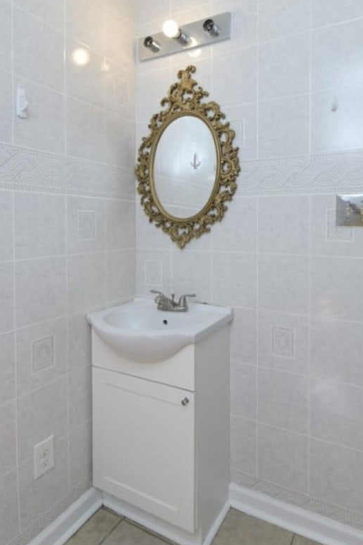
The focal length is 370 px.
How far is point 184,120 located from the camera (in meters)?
1.70

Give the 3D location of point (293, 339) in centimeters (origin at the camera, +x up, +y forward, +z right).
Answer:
(-28, 154, 47)

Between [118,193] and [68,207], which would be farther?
[118,193]

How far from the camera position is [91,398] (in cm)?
166

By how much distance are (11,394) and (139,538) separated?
0.80 metres

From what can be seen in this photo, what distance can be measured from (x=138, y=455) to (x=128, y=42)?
190cm

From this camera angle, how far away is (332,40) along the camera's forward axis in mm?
1360

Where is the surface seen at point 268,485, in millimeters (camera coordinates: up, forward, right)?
(-927, 1644, 381)

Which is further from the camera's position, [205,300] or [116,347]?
[205,300]

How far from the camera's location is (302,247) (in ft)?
4.87

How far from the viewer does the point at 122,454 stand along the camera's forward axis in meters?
1.57

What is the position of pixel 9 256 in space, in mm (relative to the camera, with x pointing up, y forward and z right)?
(57, 1276, -598)

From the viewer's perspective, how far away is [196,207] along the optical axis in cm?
169

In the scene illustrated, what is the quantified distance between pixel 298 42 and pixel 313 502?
6.18 feet

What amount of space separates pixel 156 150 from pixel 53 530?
1.68 meters

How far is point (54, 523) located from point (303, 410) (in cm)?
109

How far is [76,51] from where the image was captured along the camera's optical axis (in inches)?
58.0

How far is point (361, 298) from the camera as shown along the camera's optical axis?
1.39 m

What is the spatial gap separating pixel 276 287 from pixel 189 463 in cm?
77

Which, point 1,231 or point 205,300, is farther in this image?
point 205,300

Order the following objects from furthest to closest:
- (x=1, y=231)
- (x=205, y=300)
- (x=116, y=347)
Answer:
1. (x=205, y=300)
2. (x=116, y=347)
3. (x=1, y=231)

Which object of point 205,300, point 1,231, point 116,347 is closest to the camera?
point 1,231

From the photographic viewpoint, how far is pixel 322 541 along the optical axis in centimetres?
151
